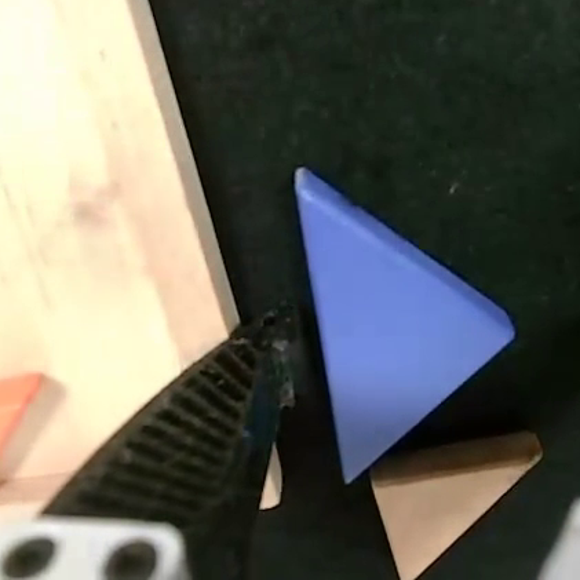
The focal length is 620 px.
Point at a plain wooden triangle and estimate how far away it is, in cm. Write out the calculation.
Position in the image: (441, 503)
Opposite edges: (383, 524), (514, 482)
Size in pixels = sqrt((514 - 383)^2 + (524 - 482)^2) = 138 px
True size ≈ 3.0 cm
Depth = focal length * true size / size in pixels = 620 * 3.0 / 138 = 13.5 cm
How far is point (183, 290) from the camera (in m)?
0.112
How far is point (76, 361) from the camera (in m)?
0.123
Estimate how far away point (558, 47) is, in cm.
10.3
